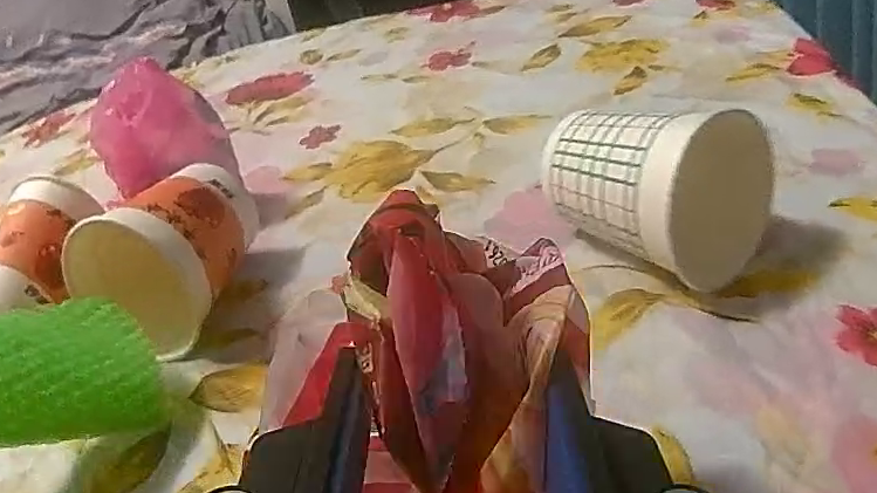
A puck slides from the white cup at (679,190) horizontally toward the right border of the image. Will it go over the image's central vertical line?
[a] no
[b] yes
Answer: a
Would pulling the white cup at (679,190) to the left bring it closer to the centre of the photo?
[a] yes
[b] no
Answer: a
